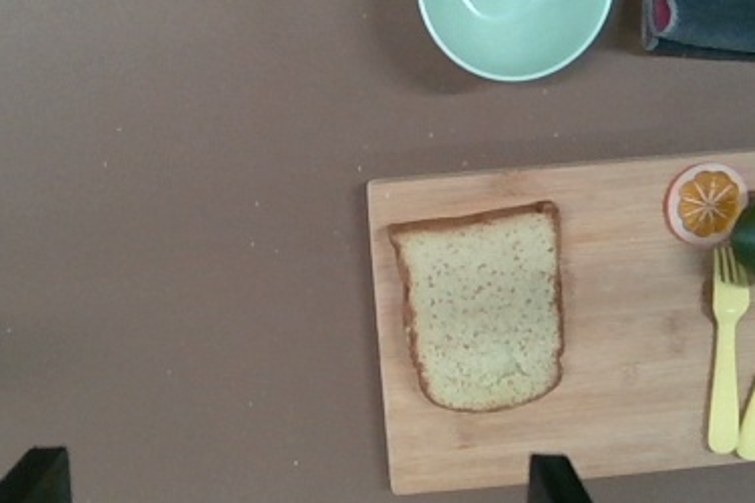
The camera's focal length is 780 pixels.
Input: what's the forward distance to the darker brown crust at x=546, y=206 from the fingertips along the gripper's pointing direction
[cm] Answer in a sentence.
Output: Ignoring sideways offset, the darker brown crust at x=546, y=206 is ahead of the fingertips along the gripper's pointing direction by 36.9 cm.
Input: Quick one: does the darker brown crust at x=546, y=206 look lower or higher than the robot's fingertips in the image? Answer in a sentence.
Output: In the image, the darker brown crust at x=546, y=206 appears higher than the robot's fingertips.
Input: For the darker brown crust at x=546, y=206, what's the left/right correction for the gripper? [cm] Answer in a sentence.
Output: The off-center distance of the darker brown crust at x=546, y=206 from the gripper centerline is 14.3 cm to the right.
